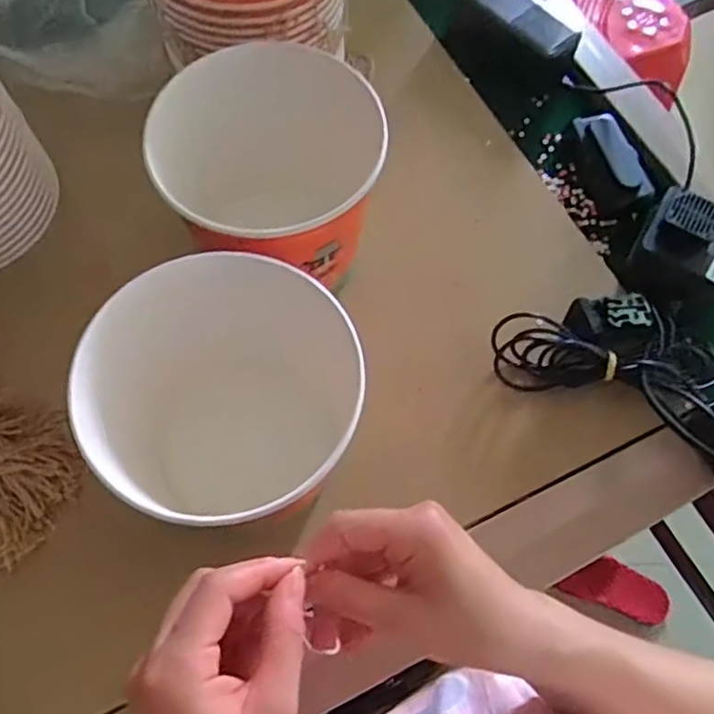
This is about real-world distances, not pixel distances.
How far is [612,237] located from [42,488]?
1.695 ft

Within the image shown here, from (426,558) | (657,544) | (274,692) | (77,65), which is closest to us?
(274,692)

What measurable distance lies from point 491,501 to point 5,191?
1.473 ft

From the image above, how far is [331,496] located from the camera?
0.48 m

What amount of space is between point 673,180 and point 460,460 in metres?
0.34

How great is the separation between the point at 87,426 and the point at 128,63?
0.38 metres

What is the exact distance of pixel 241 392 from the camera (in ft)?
1.65

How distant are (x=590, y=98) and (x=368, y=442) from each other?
425mm

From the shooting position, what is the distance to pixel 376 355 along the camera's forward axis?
520 mm

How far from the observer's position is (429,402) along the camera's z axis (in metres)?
0.51

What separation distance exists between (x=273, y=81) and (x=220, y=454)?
28.1cm

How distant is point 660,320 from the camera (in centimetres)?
50.7

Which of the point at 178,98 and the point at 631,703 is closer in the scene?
the point at 631,703

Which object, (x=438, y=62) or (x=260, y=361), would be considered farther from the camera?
(x=438, y=62)

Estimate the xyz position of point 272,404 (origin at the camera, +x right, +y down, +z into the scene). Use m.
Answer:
(-0.068, 0.038, 0.511)

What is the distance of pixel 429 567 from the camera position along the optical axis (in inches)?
11.47

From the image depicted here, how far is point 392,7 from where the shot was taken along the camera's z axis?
2.181 ft

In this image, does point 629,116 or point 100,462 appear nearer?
point 100,462

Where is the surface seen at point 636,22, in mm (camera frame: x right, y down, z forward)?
(415, -496, 957)

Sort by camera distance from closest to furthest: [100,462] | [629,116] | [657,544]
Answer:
[100,462], [629,116], [657,544]

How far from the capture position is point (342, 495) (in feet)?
1.58

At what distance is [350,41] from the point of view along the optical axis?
654mm

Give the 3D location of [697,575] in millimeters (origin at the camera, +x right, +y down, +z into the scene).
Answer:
(534, 344, 1000)
